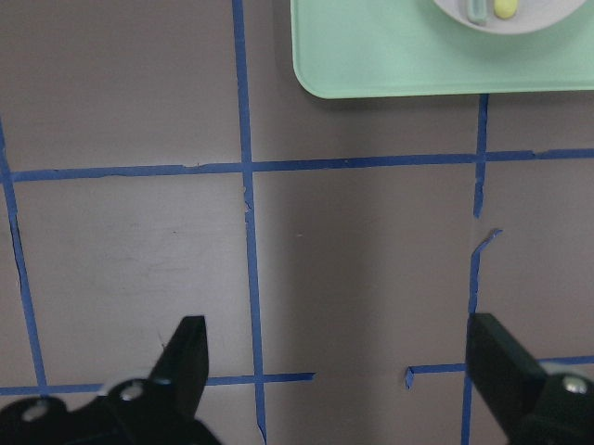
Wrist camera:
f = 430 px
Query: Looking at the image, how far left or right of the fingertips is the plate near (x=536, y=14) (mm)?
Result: Roughly 202 millimetres to the right for the plate near (x=536, y=14).
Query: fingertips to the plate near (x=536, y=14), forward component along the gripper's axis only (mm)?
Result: It's 297 millimetres.
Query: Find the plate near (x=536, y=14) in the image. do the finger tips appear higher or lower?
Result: In the image, the finger tips appear lower than the plate near (x=536, y=14).
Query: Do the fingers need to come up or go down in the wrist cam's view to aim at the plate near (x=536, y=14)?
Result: Direction: up.
